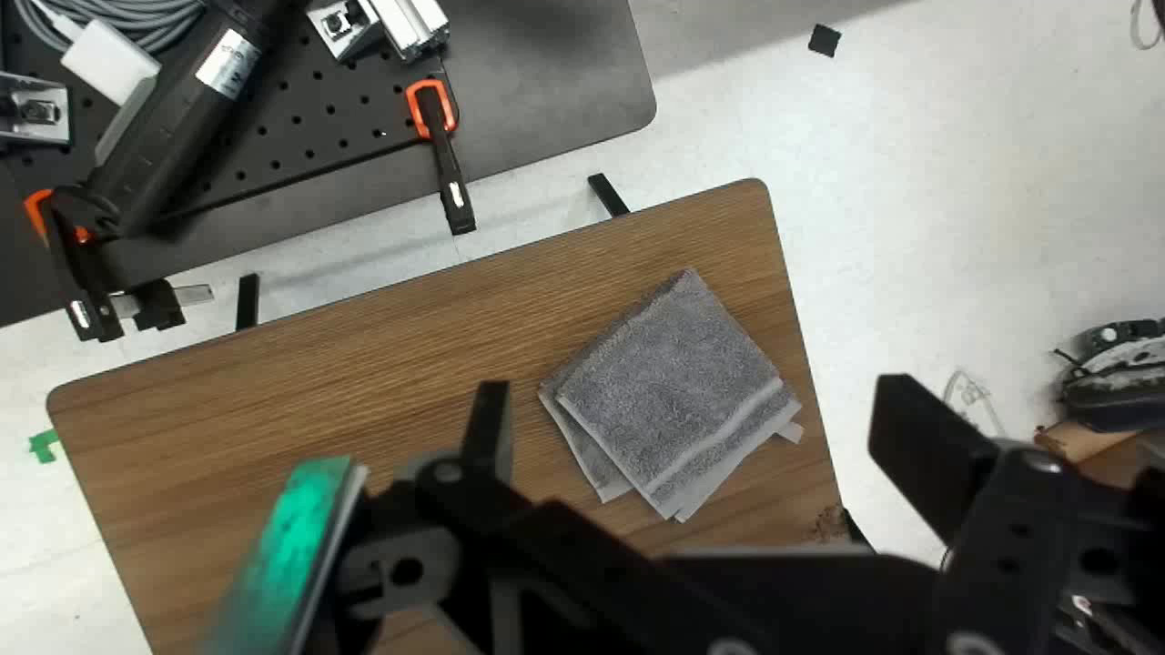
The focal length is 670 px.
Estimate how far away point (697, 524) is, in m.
0.66
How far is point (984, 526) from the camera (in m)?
0.09
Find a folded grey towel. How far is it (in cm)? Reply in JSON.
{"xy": [674, 390], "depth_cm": 62.0}
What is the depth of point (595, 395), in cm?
60.3
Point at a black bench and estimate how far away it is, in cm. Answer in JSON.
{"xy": [555, 109], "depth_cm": 53.8}
